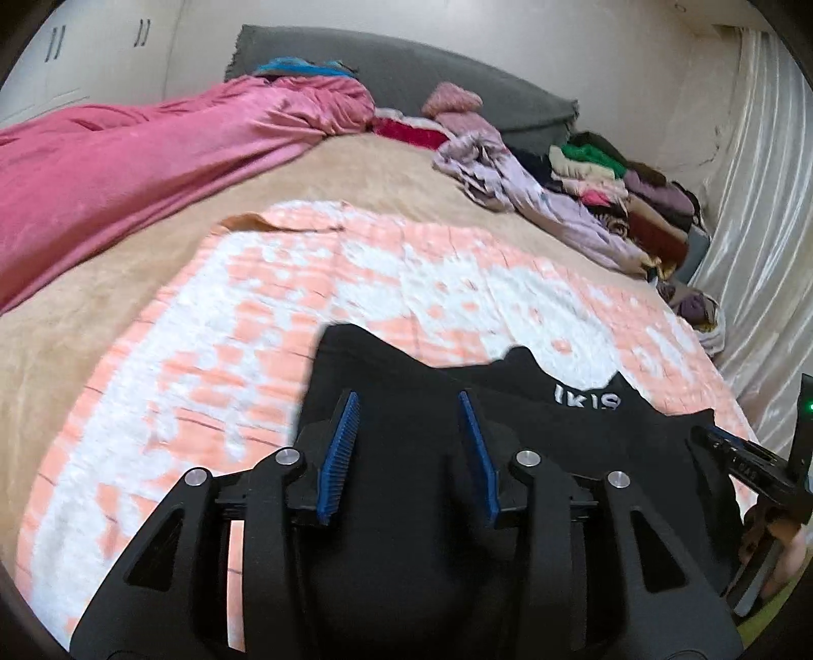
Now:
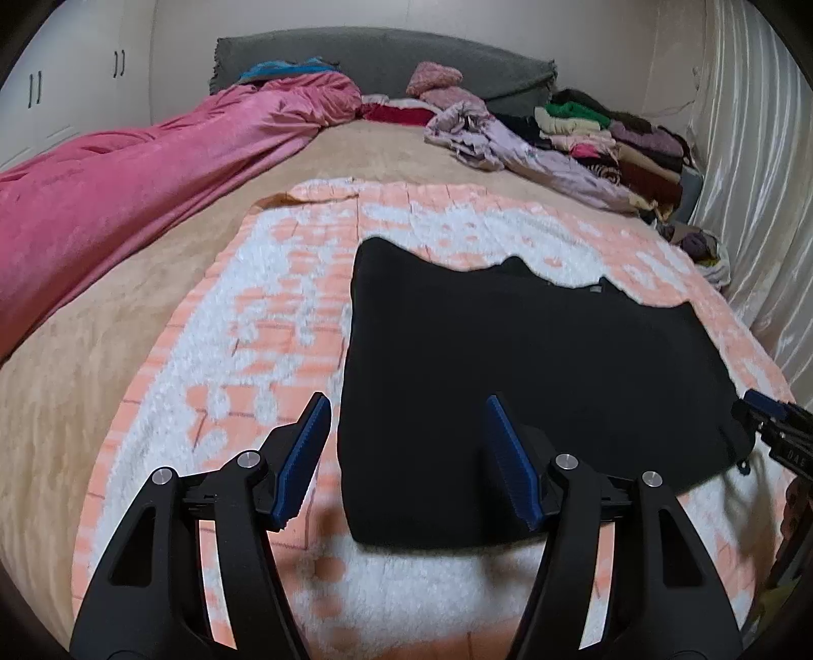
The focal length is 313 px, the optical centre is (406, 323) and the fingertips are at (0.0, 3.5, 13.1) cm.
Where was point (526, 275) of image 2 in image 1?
[530, 369]
